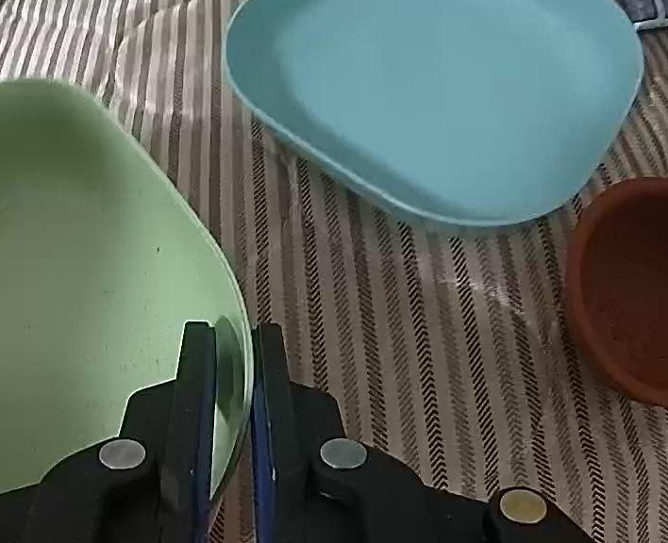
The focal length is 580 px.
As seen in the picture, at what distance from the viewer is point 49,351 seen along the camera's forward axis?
140mm

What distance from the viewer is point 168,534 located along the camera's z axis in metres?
0.068

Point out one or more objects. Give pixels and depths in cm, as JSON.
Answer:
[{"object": "blue square plate", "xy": [437, 70], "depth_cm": 21.6}]

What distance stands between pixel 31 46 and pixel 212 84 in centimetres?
10.4

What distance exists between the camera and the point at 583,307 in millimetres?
148

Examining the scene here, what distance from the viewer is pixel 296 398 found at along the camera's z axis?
0.315ft

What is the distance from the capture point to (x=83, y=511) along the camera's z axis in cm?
6.4

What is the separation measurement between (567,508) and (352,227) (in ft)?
0.378

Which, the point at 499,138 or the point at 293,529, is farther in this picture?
the point at 499,138

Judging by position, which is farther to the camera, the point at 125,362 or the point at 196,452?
the point at 125,362

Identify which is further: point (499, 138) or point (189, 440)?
point (499, 138)

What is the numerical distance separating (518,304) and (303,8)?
14.3 cm

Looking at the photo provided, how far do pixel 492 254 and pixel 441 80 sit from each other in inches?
2.86

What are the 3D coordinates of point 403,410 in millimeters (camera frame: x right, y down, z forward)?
(21, 41, 168)

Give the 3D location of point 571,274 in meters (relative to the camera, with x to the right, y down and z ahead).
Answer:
(0.066, 0.003, 0.152)

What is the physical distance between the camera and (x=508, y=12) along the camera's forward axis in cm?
22.2

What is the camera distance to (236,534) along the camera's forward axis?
0.153 m

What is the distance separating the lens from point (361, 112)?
0.208 metres
